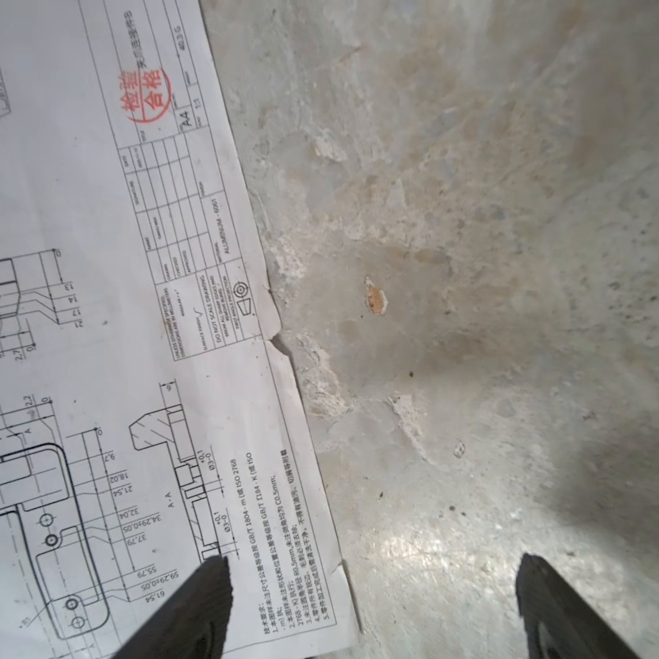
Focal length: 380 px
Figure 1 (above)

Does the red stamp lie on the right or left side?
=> Left.
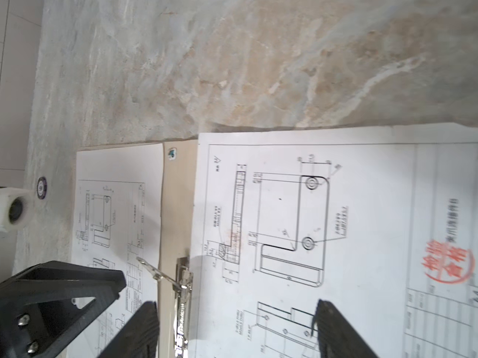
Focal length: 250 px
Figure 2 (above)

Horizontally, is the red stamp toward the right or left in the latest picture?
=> Right.
